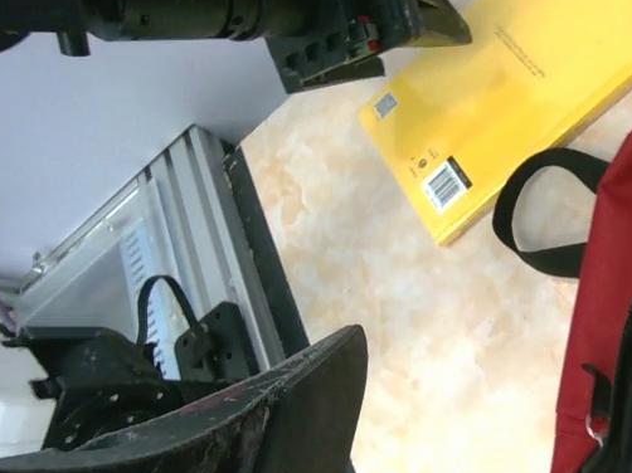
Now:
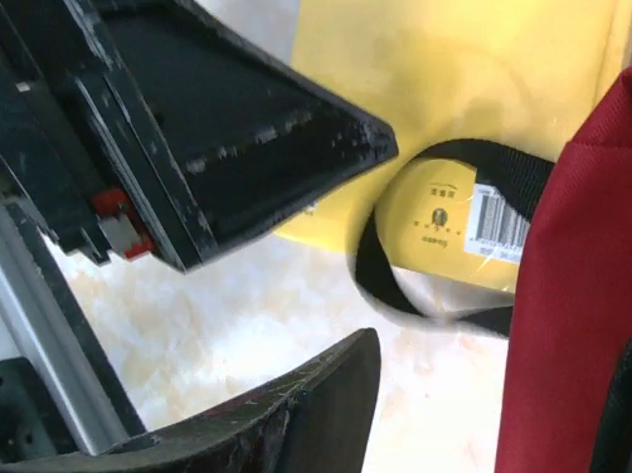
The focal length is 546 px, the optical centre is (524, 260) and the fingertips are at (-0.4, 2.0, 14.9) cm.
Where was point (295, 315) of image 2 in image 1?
[437, 267]
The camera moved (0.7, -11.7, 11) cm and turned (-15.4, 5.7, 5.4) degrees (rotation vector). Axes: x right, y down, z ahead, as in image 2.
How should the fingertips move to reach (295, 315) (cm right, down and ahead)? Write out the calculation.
Same point in image 1: (437, 267)
Lens distortion: small
Without the rotation = (437, 267) rotated by (15.4, -5.7, -5.4) degrees = (370, 127)
Parallax in y = 127 - 315 = -188 px
Pixels from centre = 127 - 260 = -133 px
Depth = (focal length * move down - pixels from centre * move ahead) / parallax = (546 * (-11.7) - (-133) * 11) / (-188) = (-6388.2 - (-1463)) / (-188) = -4925.2 / (-188) = 26.2 cm
Right of the camera = (x - centre x) * depth / focal length = (295 - 524) * 26.2 / 546 = -11.0 cm
Down from the camera = (y - centre y) * depth / focal length = (315 - 260) * 26.2 / 546 = 2.6 cm
Offset = (right, down, depth) - fingertips = (-11.0, 2.6, 26.2) - (-0.4, 2.0, 14.9) = (-10.6, 0.6, 11.3) cm
Between the fingers? no
